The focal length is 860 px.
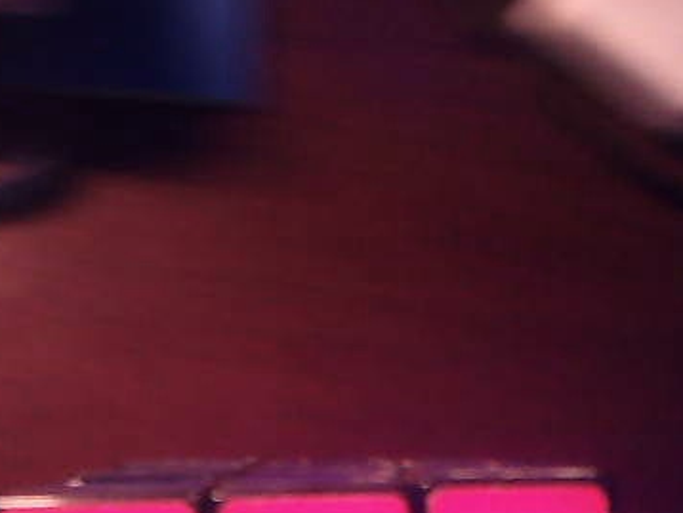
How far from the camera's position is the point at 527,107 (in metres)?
0.323

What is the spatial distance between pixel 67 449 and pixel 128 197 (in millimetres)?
79

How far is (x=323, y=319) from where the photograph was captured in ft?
0.927

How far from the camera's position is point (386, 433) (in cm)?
27.6

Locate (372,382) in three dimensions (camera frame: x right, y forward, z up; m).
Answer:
(0.010, 0.280, -0.041)

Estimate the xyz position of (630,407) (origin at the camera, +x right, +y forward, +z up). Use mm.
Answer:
(102, 297, -53)

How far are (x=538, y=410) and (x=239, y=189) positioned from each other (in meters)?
0.125

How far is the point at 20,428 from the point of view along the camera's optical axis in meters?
0.253

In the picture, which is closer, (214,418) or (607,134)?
(214,418)

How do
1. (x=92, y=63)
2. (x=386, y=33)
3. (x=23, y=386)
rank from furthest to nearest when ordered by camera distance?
(x=386, y=33)
(x=92, y=63)
(x=23, y=386)

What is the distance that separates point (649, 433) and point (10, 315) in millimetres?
212

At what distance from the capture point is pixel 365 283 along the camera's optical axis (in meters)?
0.289

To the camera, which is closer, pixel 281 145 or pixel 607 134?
pixel 281 145

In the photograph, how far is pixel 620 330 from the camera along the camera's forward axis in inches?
12.03

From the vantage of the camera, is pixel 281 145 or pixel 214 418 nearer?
pixel 214 418

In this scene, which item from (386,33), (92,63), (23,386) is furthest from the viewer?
(386,33)

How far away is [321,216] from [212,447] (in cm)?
8.3

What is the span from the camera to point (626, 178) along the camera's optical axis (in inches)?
12.73

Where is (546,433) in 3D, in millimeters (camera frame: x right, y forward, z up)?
(70, 288, -60)

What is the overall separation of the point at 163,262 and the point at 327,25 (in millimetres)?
105

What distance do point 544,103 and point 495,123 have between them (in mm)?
23

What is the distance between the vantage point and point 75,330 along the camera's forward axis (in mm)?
265

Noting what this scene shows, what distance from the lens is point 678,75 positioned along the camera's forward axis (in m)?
0.306
